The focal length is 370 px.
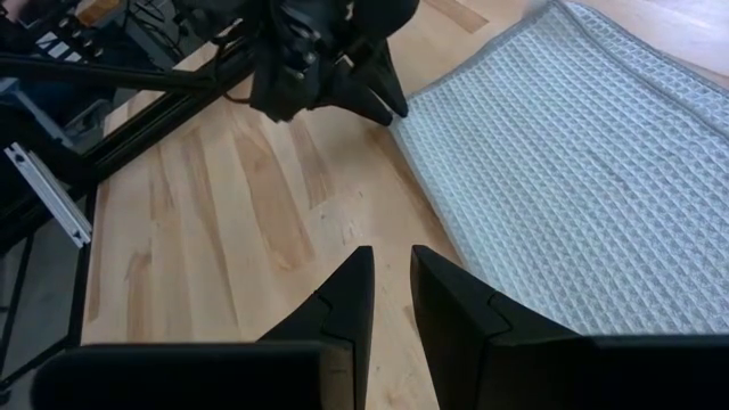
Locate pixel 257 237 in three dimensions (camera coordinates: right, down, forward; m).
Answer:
(-0.100, 0.032, 0.355)

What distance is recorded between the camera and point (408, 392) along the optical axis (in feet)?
0.76

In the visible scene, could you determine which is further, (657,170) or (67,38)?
(67,38)

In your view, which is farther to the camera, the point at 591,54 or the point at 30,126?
the point at 30,126

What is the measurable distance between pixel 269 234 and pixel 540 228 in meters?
0.23

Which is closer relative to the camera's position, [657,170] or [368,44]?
[657,170]

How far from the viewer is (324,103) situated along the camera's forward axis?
0.34 meters

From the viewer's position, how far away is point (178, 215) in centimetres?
42.4

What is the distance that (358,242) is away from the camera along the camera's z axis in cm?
30.6

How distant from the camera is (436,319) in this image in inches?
3.26

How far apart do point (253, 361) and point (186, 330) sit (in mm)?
346

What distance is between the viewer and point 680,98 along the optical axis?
256mm

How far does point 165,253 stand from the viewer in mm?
400

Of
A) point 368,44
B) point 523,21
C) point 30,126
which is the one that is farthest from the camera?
point 30,126

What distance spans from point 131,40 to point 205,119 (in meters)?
1.09

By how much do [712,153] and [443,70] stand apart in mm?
220

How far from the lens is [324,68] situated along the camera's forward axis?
29.8cm

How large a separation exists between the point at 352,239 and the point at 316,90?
0.12 meters

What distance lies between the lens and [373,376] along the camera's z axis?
0.810 ft

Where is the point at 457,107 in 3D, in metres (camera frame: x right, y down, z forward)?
(0.085, -0.086, 0.335)

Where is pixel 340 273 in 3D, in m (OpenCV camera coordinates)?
(-0.005, 0.016, 0.086)

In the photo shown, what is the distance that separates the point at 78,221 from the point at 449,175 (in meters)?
0.48

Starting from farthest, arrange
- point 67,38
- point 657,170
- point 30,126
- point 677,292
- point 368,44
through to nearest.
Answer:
point 67,38, point 30,126, point 368,44, point 657,170, point 677,292
